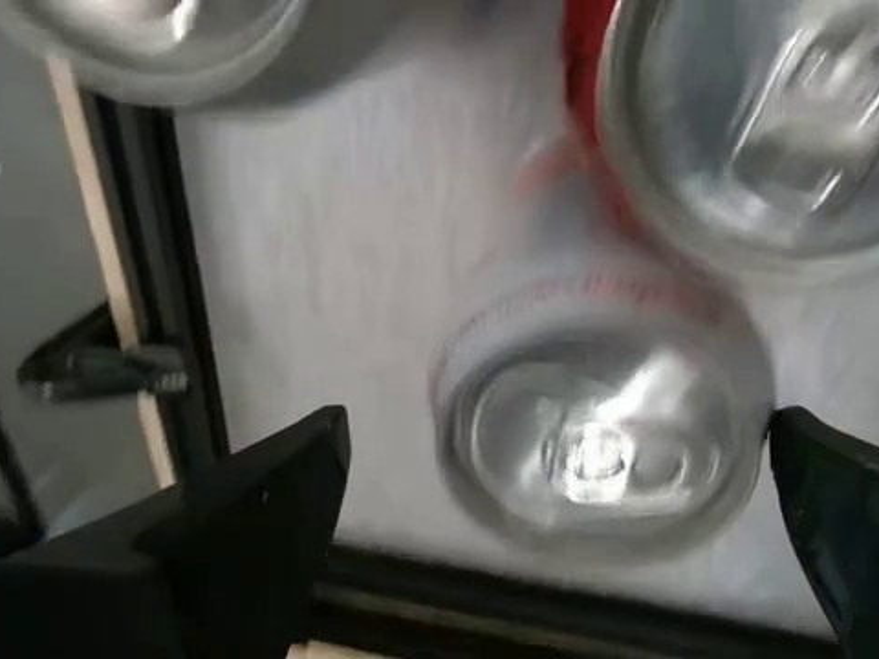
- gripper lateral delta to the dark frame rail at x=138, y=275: 15.8 centimeters to the left.
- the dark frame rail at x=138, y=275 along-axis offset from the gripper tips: 13.1 centimeters.
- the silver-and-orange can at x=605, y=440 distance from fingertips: 0.9 centimeters.
